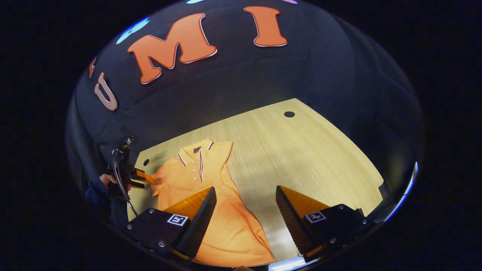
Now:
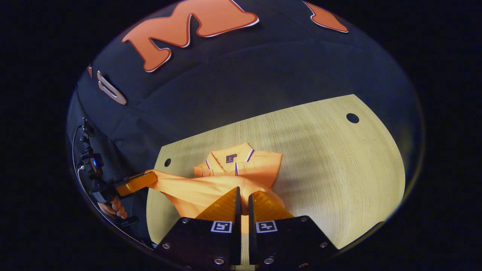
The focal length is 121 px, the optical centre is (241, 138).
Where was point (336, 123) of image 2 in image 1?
[275, 119]
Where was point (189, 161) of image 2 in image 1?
[164, 160]
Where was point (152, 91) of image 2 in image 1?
[142, 99]
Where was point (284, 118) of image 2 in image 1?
[236, 121]
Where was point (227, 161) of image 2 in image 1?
[194, 152]
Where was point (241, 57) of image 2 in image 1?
[205, 78]
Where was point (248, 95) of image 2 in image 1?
[209, 105]
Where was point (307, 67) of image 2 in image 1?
[249, 82]
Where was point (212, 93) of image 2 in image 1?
[184, 103]
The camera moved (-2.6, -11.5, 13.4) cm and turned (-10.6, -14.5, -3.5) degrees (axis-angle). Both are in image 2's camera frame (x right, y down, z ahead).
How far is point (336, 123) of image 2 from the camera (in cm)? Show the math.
Match in image 1: (275, 119)
Lens distortion: too large to triangulate
Depth: about 30.6 cm
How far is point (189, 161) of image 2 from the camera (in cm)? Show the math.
Match in image 1: (164, 160)
Lens distortion: too large to triangulate
Depth: about 43.5 cm
